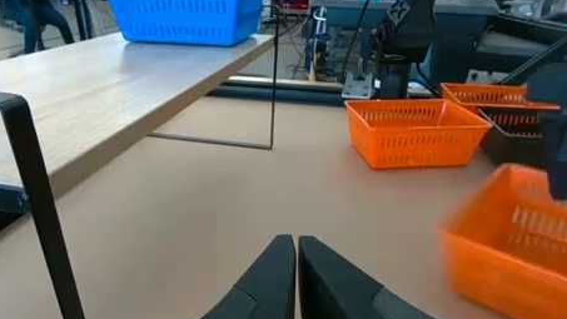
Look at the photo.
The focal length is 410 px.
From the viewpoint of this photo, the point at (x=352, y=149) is 57 cm away.
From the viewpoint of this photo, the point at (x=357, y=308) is 7 cm away.
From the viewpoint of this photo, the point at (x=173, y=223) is 39 cm away.
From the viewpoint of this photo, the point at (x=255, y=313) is 6 cm away.
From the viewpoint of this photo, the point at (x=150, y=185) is 45 cm away.
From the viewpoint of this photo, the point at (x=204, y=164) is 51 cm away.
